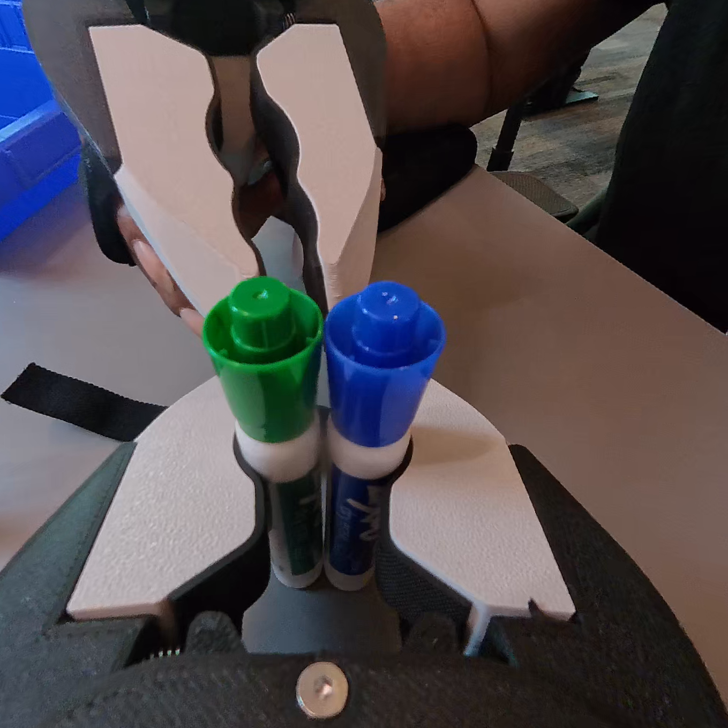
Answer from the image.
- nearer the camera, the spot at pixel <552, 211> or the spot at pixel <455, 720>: the spot at pixel <455, 720>
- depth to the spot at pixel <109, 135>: 10.0 centimetres
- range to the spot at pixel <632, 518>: 17.7 centimetres
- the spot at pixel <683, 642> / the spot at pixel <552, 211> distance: 49.4 centimetres
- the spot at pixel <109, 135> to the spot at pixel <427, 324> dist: 9.0 centimetres
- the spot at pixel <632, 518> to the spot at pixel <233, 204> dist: 18.4 centimetres
